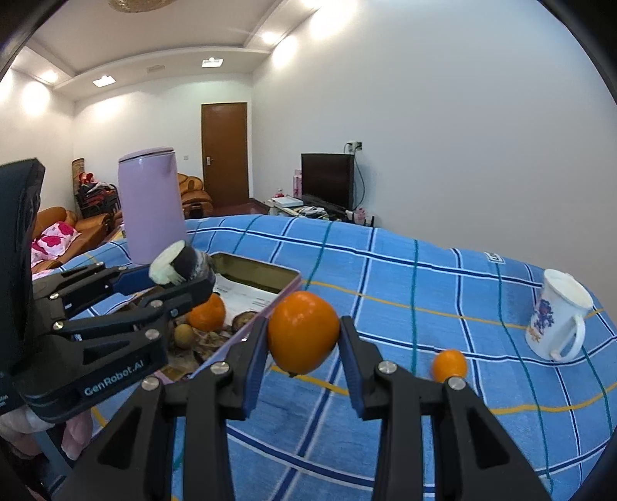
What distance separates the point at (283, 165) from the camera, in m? Depth: 2.99 metres.
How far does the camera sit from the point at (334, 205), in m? Roughly 1.94 metres.
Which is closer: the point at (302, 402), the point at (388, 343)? The point at (302, 402) is closer to the camera.
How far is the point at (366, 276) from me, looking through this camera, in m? The depth is 0.35 metres.
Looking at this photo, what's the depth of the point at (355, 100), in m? Depth: 1.57 metres.
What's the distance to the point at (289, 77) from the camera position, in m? It's roughly 2.34 metres from the lens.
